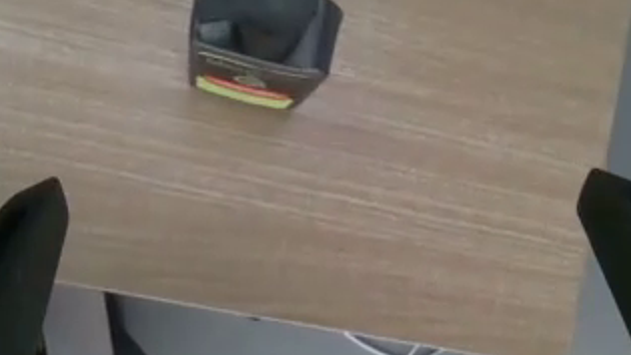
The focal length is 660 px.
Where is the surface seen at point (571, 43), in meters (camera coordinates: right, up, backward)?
(0.165, 0.085, -0.445)

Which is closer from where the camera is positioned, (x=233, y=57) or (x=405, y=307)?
(x=233, y=57)

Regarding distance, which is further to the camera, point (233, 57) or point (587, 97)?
point (587, 97)

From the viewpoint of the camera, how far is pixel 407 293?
41.0cm

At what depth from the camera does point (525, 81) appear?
435 millimetres

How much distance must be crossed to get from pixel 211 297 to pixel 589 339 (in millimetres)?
1076

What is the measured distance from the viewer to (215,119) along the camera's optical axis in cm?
38.6

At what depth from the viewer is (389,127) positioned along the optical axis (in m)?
0.413

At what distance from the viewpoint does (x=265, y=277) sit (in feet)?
1.280

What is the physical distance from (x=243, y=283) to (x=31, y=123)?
15.2cm

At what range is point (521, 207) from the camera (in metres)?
0.431

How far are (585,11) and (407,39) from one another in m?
0.124

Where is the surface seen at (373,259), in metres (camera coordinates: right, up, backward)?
(0.036, -0.051, -0.407)

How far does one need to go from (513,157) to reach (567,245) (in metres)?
0.068

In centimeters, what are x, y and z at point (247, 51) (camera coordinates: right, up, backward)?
(-2.9, 5.3, -28.2)

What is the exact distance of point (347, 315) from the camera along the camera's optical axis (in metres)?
0.401

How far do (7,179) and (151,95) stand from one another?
93mm

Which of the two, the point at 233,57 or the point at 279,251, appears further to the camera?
the point at 279,251

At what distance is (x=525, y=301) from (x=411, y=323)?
7.8cm

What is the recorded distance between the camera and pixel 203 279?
0.382 meters

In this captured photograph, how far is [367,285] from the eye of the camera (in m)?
0.405
